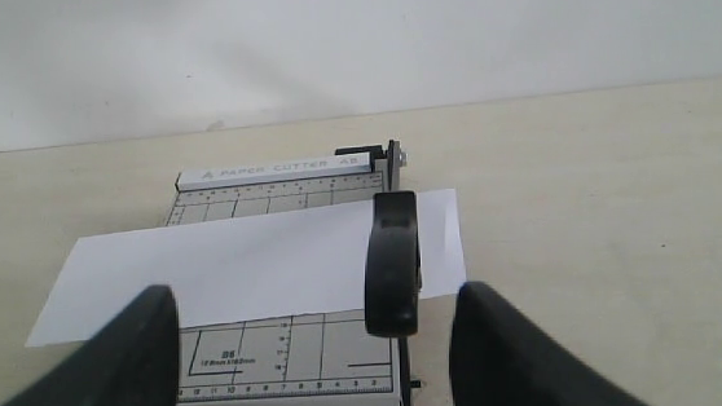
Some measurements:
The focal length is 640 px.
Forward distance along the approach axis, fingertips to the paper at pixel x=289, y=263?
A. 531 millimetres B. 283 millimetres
B. 283 millimetres
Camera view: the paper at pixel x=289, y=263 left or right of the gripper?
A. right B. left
B. left
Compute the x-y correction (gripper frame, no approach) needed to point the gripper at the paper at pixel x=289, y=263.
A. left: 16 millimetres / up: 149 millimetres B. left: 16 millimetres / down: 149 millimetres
B. left: 16 millimetres / down: 149 millimetres
